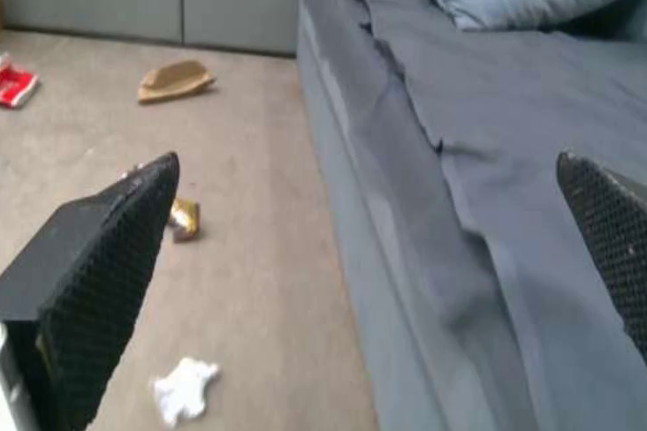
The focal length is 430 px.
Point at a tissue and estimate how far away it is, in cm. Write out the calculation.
Pixel: (185, 388)
Endpoints: (172, 369), (204, 411)
Size in the image = sqrt((204 - 172)^2 + (411 - 369)^2) = 53 px
Real size ≈ 6.3 cm
Depth = focal length * real size / size in the image = 430 * 6.3 / 53 = 51.1 cm
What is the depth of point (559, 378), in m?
0.21
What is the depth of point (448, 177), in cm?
32.7
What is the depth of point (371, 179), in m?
0.49
